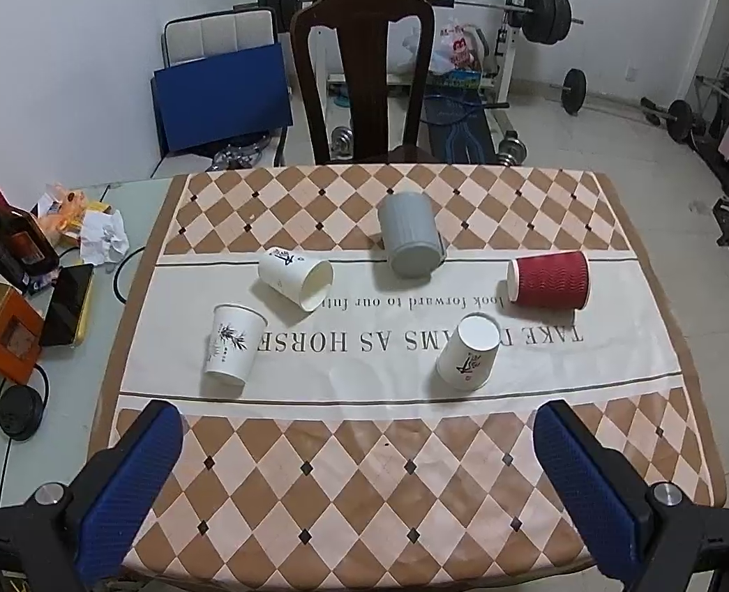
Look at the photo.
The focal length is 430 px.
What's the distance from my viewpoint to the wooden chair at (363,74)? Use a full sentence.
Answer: Looking through the camera, the wooden chair at (363,74) is about 42.7 inches away.
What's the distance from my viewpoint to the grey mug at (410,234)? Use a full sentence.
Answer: Looking through the camera, the grey mug at (410,234) is about 22.2 inches away.
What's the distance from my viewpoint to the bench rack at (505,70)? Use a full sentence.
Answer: Looking through the camera, the bench rack at (505,70) is about 76.5 inches away.
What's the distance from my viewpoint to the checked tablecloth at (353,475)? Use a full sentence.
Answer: Looking through the camera, the checked tablecloth at (353,475) is about 17.8 inches away.
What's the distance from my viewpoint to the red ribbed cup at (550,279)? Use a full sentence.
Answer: Looking through the camera, the red ribbed cup at (550,279) is about 21.1 inches away.
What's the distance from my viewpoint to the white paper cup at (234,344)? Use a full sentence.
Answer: Looking through the camera, the white paper cup at (234,344) is about 19.1 inches away.
